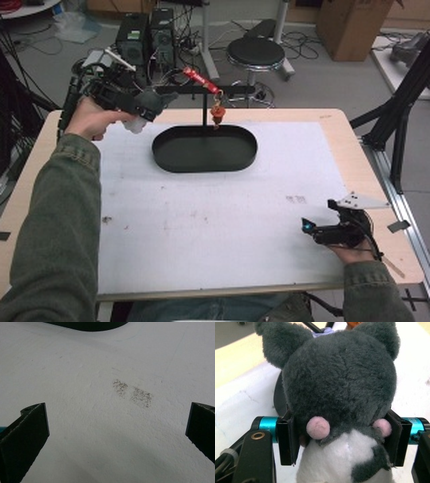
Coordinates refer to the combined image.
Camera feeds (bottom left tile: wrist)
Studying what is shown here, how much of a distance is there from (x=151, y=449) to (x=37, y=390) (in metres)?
0.145

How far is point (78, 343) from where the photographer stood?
9.45 inches

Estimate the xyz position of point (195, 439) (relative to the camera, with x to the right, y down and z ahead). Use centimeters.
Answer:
(5.3, 2.3, 9.0)

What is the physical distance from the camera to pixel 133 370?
19.4cm

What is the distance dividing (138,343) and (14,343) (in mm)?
216

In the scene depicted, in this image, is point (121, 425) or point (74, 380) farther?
point (74, 380)

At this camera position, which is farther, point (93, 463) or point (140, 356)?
point (140, 356)

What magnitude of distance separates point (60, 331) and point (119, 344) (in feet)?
0.390

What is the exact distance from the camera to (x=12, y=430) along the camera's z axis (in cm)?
5.9

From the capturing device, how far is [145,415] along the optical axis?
0.151m

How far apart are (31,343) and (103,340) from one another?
12.5 centimetres

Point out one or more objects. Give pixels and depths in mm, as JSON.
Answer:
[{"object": "bare white mat", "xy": [100, 372], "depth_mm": 191}]

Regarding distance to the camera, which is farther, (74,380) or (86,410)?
(74,380)

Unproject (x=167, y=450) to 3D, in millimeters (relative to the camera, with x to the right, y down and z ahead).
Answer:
(52, 42, 129)

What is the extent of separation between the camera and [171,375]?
0.188 m

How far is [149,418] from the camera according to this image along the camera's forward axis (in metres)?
0.149

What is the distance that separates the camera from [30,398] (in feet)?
0.546

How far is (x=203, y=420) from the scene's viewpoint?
0.084 metres
